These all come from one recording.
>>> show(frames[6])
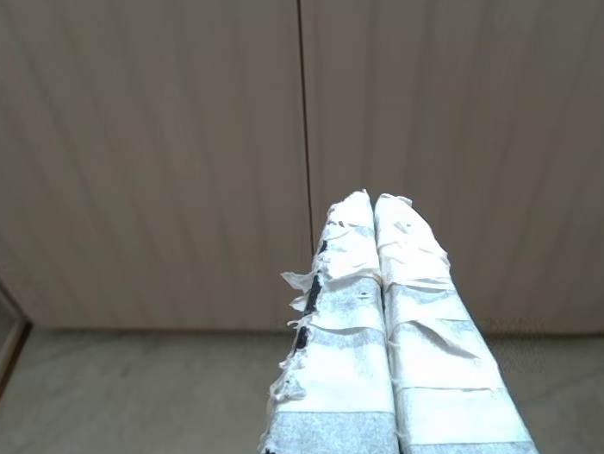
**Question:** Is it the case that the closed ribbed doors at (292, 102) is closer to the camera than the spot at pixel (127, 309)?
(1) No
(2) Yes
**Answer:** 2

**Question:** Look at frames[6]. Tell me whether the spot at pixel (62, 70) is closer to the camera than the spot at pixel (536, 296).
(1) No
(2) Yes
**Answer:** 2

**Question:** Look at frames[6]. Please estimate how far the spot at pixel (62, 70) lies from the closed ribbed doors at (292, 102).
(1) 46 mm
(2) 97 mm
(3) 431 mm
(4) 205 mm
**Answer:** 4

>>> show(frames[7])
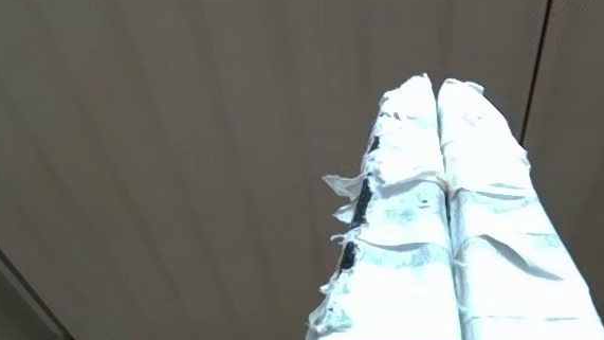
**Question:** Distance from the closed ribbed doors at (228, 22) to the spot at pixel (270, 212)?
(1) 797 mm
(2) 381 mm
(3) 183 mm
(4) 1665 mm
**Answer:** 3

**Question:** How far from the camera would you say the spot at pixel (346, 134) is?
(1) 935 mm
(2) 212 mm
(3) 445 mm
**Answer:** 3

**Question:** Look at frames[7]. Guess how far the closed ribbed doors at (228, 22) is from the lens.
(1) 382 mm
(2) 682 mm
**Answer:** 1

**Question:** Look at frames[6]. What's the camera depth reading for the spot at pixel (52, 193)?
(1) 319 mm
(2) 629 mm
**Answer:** 2

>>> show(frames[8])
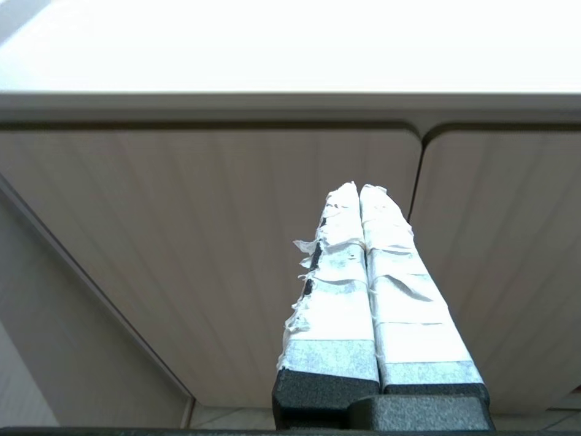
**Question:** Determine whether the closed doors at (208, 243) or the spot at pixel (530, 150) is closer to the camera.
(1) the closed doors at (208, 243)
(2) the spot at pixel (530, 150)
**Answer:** 2

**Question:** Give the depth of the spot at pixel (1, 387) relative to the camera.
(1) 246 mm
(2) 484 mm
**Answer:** 2

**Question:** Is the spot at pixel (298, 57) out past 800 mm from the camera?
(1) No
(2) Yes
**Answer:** 1

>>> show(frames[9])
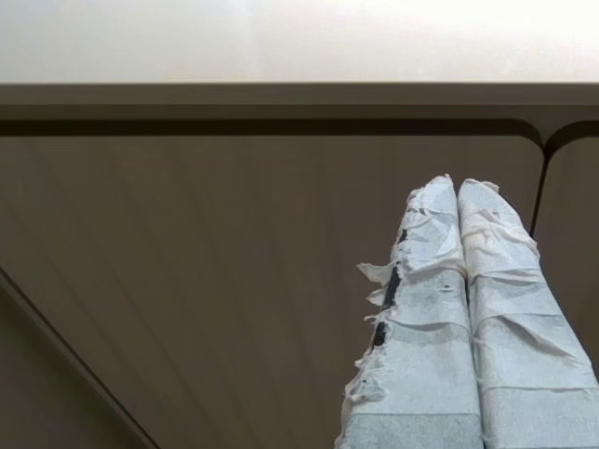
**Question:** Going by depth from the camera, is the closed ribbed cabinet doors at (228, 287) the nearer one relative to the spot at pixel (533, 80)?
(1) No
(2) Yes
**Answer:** 1

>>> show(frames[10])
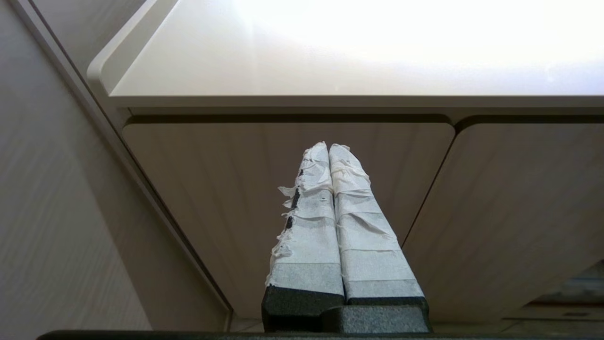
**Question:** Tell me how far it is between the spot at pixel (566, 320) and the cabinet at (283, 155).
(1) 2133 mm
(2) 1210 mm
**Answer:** 2

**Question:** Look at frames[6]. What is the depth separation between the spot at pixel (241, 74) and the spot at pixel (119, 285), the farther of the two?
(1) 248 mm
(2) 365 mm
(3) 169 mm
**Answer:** 1

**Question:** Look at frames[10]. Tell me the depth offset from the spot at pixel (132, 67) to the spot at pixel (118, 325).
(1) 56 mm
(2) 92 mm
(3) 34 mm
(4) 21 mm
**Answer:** 2

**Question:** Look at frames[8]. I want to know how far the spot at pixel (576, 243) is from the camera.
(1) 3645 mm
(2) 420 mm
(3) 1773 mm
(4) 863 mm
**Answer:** 2

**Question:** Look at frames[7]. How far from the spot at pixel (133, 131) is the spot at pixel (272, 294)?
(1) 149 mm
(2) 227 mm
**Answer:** 2

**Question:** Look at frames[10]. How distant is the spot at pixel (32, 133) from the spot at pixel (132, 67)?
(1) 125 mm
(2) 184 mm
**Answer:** 1

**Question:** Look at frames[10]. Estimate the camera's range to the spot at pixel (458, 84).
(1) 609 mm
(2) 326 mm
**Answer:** 2

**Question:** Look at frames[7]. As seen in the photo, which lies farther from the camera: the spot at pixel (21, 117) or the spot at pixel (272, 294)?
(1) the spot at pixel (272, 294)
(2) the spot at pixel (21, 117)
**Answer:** 1

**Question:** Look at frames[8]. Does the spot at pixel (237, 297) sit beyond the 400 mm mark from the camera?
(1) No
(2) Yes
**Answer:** 2

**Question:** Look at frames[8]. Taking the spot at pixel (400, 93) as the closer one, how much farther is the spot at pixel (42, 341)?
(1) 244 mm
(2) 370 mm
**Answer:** 1

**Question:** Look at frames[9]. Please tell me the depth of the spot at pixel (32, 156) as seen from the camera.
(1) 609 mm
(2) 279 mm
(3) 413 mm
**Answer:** 3

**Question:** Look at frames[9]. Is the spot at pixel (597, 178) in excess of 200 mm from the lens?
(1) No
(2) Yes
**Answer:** 2

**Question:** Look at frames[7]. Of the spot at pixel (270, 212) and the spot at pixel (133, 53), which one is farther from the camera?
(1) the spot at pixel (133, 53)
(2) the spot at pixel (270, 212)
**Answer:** 2

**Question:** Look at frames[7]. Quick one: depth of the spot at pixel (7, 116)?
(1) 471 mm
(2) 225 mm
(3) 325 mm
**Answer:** 1

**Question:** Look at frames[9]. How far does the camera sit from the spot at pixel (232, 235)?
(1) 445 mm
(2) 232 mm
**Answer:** 1

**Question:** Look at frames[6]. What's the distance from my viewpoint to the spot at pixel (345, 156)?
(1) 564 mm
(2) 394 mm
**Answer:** 1

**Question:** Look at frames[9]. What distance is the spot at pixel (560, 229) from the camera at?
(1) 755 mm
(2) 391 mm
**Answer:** 2

